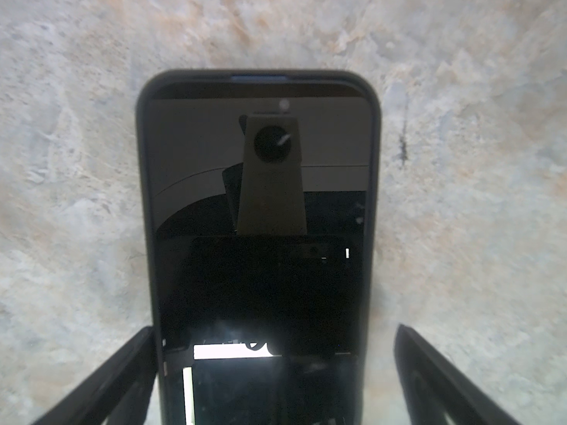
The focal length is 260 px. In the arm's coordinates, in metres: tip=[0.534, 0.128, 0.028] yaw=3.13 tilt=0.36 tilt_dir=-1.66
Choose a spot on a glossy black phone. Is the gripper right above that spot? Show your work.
Glossy black phone: at (223, 288)
Where the gripper would land: (274, 342)
Error right in the image ≈ -0.017 m
Error up in the image ≈ 0.021 m
Image right, in the arm's axes = (cos(yaw), sin(yaw)) = (cos(3.13), sin(3.13)) = (-1.000, 0.012)
Image up, in the arm's axes = (-sin(yaw), cos(yaw)) = (-0.012, -1.000)
Move = error right × image right + error up × image up = -0.017 × (-1.000, 0.012) + 0.021 × (-0.012, -1.000) = (0.017, -0.021) m
New position = tip + move = (0.534, 0.128) + (0.017, -0.021) = (0.551, 0.107) m
Length of the move = √(0.017² + (-0.021)²) = 0.027 m
Lined up (within 0.02 m)? 0.027 ≥ 0.02, so no
